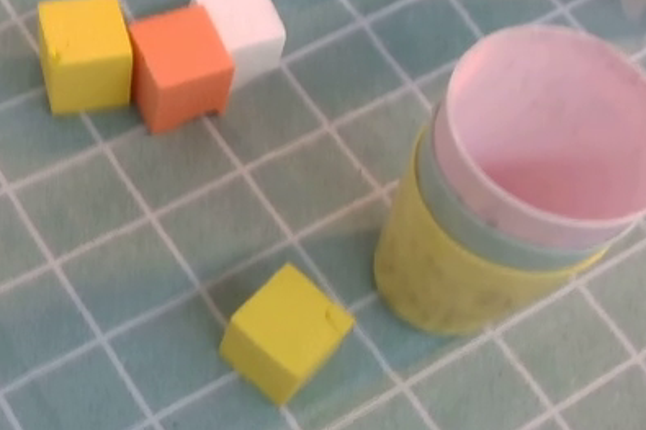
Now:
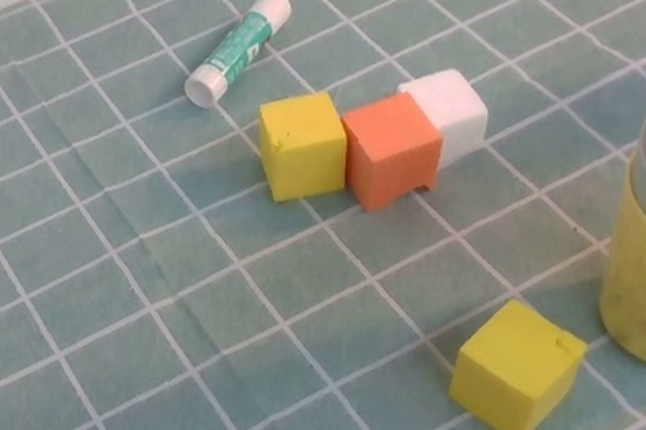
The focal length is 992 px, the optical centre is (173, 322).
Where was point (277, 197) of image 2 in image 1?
[55, 109]
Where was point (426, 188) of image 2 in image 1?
[215, 112]
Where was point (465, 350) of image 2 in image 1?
[236, 319]
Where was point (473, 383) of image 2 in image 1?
[242, 350]
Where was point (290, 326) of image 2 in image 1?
[60, 265]
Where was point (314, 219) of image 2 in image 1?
[94, 139]
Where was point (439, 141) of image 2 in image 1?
[230, 69]
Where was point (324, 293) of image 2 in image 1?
[100, 229]
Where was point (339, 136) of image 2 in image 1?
[124, 52]
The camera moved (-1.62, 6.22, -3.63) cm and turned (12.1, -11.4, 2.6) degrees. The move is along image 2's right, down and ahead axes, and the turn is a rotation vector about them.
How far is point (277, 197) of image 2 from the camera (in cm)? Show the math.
Match in image 1: (55, 109)
Lens distortion: small
With the camera's turn undone = (55, 109) rotated by (-12.1, 11.4, -2.6) degrees = (250, 324)
Parallax in y = 324 - 197 = 127 px
Pixels from centre = 324 - 322 = 2 px
Depth = (focal length * move down - pixels from centre * move ahead) / parallax = (992 * 6.22 - 2 * (-3.63)) / 127 = (6170.24 - (-7.26)) / 127 = 6177.5 / 127 = 48.6 cm
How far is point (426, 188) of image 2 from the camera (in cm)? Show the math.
Match in image 1: (215, 112)
Lens distortion: small
With the camera's turn undone = (215, 112) rotated by (-12.1, 11.4, -2.6) degrees = (410, 316)
Parallax in y = 316 - 188 = 128 px
Pixels from centre = 316 - 322 = -6 px
Depth = (focal length * move down - pixels from centre * move ahead) / parallax = (992 * 6.22 - (-6) * (-3.63)) / 128 = (6170.24 - 21.78) / 128 = 6148.46 / 128 = 48.0 cm
